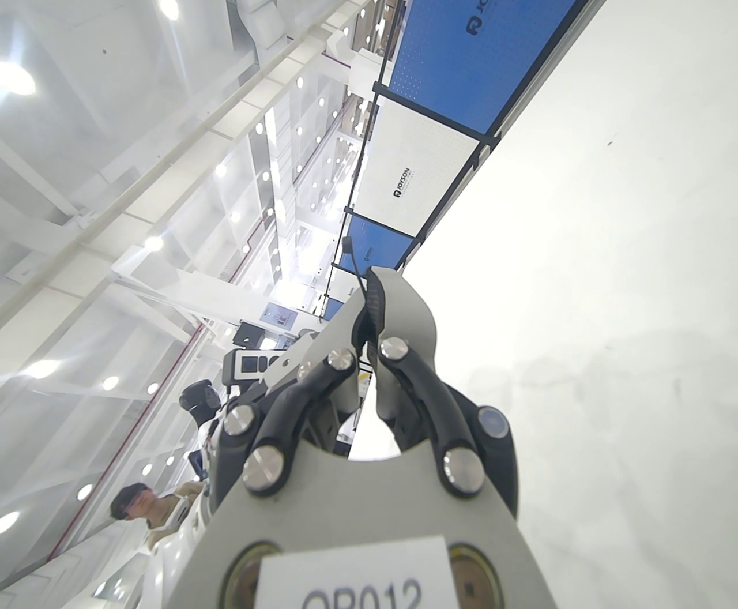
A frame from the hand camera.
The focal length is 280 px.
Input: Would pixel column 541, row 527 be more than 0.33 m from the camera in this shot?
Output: no
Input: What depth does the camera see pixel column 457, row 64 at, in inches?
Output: 73
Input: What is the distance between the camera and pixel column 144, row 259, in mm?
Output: 5358
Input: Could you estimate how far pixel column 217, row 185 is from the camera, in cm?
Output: 685
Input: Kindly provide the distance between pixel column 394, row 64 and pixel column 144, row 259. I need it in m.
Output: 6.15
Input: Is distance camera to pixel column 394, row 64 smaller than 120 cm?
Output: no
